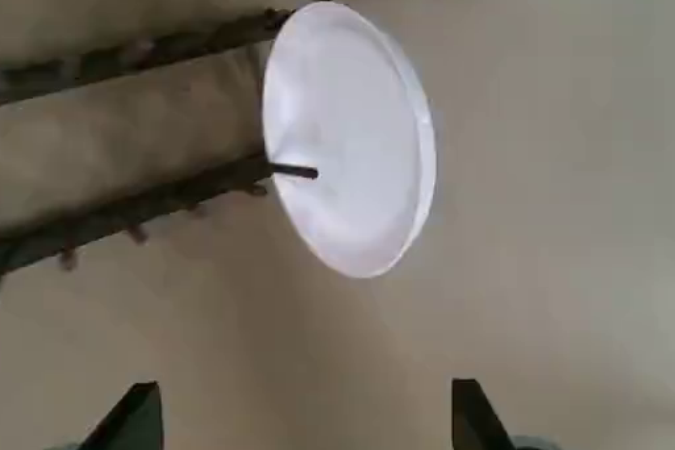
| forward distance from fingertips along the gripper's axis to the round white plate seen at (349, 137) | 19.7 cm. |
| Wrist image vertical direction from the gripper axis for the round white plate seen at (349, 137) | Up. |
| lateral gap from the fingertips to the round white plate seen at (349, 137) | Right by 1.4 cm. |
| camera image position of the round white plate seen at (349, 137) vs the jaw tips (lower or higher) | Higher. |
